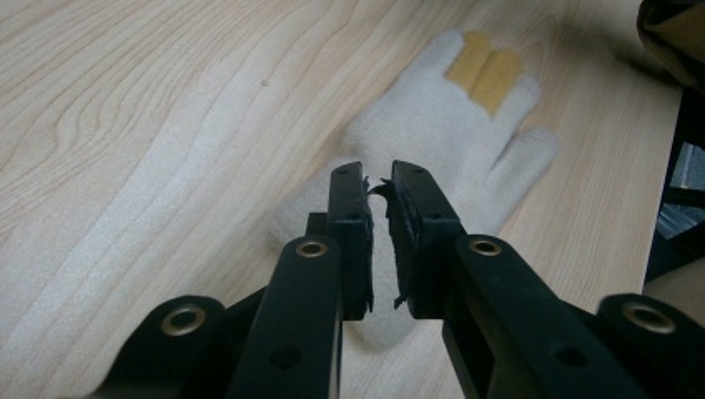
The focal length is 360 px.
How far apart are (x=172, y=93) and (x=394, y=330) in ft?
0.495

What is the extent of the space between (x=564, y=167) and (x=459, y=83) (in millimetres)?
88

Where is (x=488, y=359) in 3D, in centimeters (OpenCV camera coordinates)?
(2.5, 2.9, 6.6)

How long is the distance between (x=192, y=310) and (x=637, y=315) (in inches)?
3.00

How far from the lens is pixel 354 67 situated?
210mm

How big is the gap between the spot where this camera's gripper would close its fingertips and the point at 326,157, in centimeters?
7.9

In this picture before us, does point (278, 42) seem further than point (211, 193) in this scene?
Yes

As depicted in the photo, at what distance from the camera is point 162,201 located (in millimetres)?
154

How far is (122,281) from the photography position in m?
0.139

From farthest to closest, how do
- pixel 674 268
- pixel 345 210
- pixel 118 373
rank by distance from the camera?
pixel 674 268 > pixel 345 210 > pixel 118 373

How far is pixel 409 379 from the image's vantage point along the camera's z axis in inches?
6.02

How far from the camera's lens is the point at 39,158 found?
0.487 feet

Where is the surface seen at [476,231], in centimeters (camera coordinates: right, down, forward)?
(6.2, 1.6, 18.2)

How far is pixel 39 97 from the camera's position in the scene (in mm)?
158

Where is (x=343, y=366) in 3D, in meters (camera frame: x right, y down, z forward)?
(-0.004, 0.069, 0.148)

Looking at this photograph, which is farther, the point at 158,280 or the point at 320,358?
the point at 158,280

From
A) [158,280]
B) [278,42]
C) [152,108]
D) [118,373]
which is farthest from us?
[278,42]

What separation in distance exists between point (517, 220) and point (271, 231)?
5.29 inches

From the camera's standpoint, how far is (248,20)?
20.4 centimetres

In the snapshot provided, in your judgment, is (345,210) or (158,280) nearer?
(345,210)

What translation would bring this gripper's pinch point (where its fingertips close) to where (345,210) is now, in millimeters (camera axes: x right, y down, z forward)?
(-7, 7, -21)

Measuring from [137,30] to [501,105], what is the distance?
0.202m

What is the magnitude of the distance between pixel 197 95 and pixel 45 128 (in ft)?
0.208

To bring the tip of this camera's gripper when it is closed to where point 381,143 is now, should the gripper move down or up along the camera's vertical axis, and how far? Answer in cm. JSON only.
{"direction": "up", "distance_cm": 2.0}

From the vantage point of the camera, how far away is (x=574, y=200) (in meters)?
0.216

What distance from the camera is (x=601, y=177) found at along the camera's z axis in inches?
9.01

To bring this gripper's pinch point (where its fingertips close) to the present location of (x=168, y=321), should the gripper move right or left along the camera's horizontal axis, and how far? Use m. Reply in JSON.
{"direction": "left", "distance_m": 0.035}
